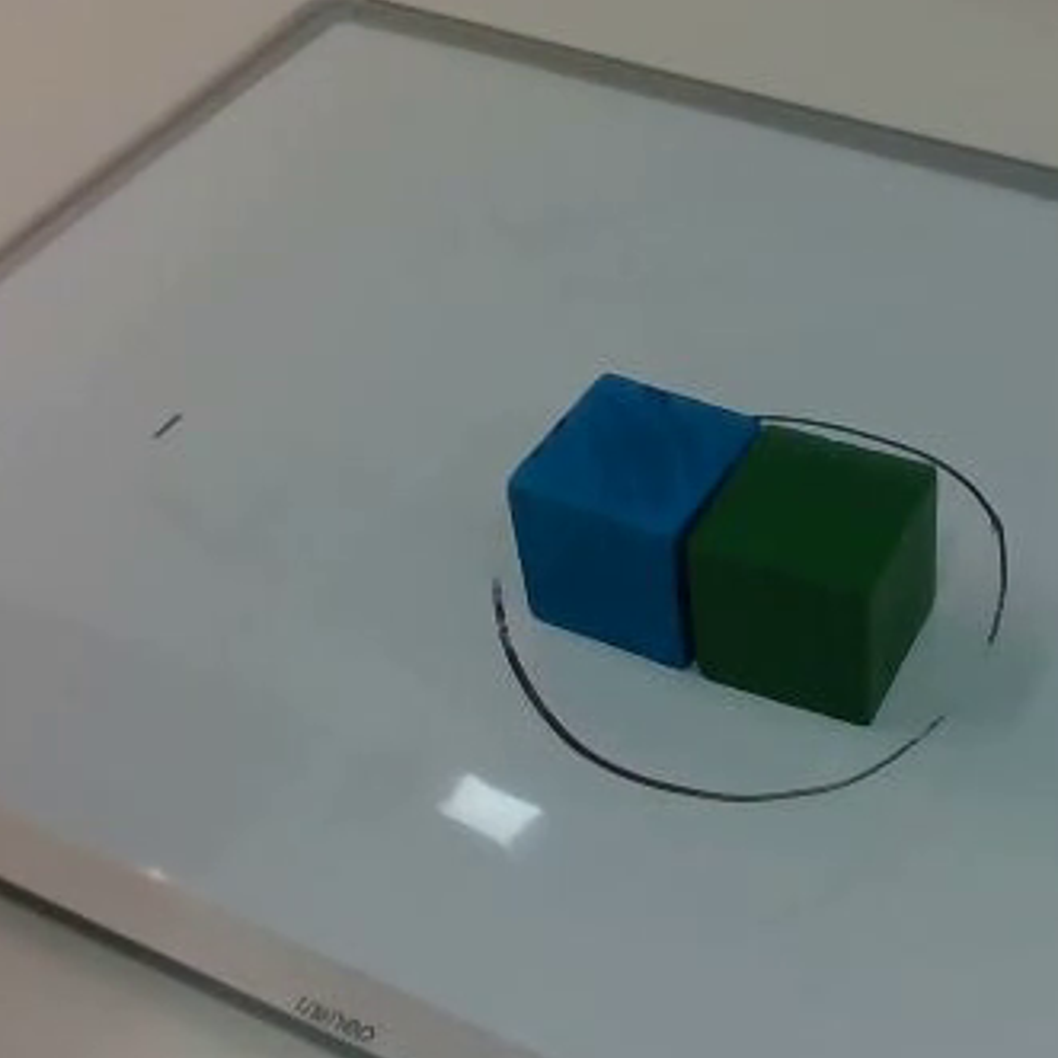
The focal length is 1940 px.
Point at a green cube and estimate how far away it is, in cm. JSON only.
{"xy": [819, 573], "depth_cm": 46.5}
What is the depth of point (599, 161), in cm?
67.7
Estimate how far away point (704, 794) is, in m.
0.487
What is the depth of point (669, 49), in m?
0.726
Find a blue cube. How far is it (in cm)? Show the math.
Location: (624, 513)
Opposite edges: (581, 634), (654, 389)
Size in the image = √((654 − 581)² + (634 − 389)²) = 256 px
True size ≈ 6.7 cm
Distance from the camera = focal length × true size ÷ size in the image = 1940 × 6.7 ÷ 256 = 50.8 cm
